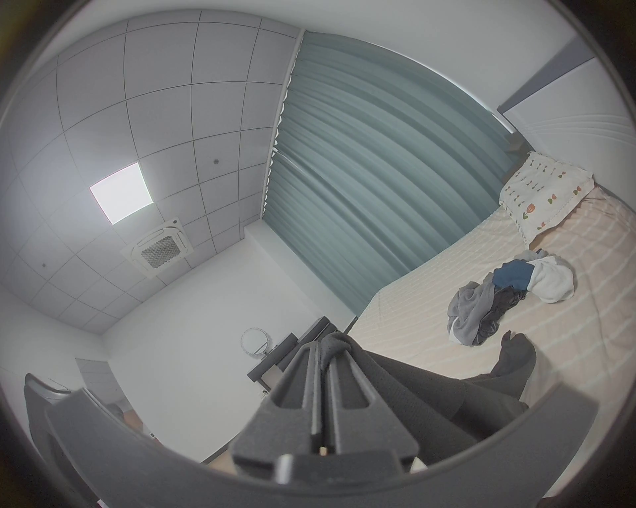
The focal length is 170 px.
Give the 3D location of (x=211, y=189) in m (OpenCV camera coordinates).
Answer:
(-1.484, -0.913, 2.073)

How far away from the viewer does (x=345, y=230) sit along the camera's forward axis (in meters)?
2.305

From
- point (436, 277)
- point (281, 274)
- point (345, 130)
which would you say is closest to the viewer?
point (436, 277)

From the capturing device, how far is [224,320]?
8.993 feet

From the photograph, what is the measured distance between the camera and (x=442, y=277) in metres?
0.967

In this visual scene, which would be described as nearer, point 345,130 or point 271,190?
point 345,130

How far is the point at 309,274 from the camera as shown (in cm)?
335.5

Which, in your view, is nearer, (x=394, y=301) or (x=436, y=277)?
(x=436, y=277)

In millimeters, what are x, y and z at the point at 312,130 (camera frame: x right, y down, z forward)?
(-59, -1490, 1781)

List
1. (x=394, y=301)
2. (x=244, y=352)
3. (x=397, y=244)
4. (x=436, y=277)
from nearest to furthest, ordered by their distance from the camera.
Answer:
(x=436, y=277), (x=394, y=301), (x=397, y=244), (x=244, y=352)

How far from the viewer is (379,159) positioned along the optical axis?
4.981 feet

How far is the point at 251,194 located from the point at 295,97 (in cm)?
173.8

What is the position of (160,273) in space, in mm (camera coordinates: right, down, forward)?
(-2689, 330, 2295)

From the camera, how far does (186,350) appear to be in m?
2.277

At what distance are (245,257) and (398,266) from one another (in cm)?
289.9

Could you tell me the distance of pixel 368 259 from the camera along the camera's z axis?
2.293m

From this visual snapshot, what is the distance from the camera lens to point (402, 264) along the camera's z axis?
6.469 ft

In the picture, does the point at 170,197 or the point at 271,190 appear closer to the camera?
the point at 170,197

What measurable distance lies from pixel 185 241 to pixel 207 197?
2.804 ft

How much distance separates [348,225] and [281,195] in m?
1.340

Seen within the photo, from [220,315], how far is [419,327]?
311.3 centimetres

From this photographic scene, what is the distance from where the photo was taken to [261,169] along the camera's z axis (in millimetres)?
2545

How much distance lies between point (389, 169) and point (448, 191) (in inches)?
23.42
